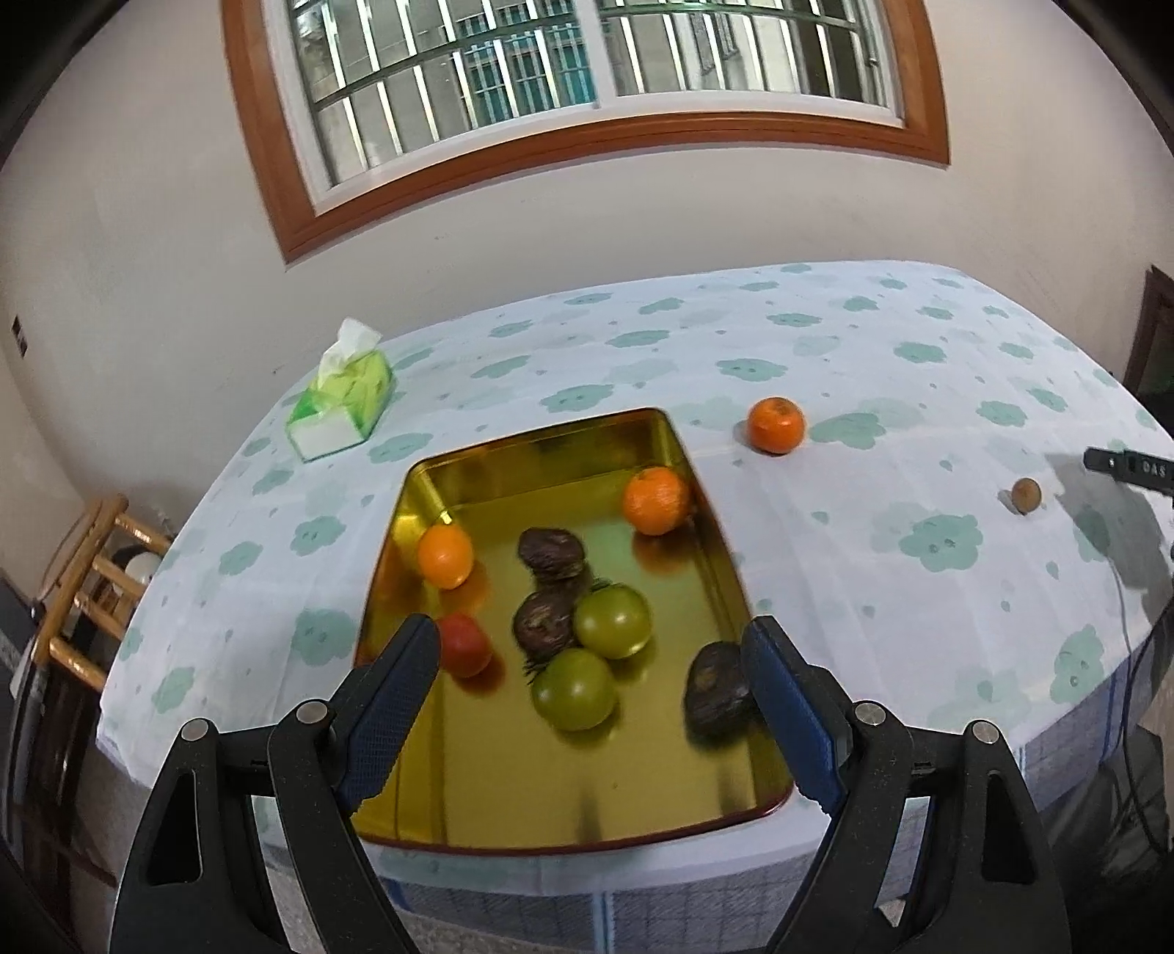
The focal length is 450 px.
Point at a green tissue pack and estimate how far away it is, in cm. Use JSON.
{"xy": [336, 412], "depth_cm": 40.7}
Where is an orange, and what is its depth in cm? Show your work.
Location: (654, 494)
Edge pixels: (632, 477), (679, 525)
Size in pixels = sqrt((679 - 632)**2 + (525 - 477)**2) = 67 px
Real size ~ 3.7 cm
Depth = focal length * real size / size in pixels = 450 * 3.7 / 67 = 24.9 cm
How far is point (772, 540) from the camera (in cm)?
24.6
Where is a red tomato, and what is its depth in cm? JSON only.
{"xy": [467, 650], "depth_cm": 20.7}
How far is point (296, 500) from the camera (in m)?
0.383
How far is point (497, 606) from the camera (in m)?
0.248
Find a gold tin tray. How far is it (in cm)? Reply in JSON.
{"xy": [483, 776], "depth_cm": 17.6}
